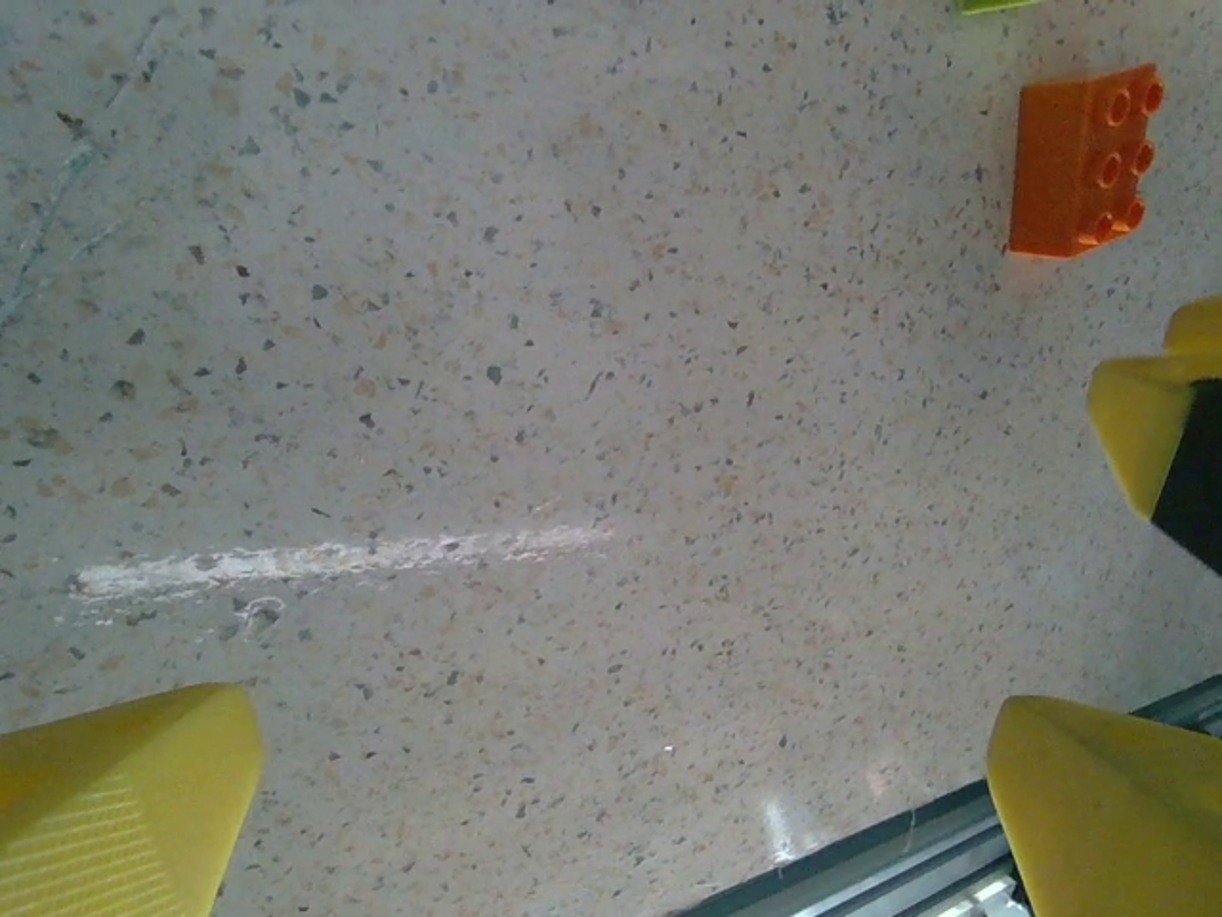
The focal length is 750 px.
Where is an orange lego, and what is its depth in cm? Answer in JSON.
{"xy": [1083, 148], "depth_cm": 20.5}
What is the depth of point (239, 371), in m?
0.133
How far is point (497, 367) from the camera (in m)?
0.158
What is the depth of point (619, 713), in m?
0.212
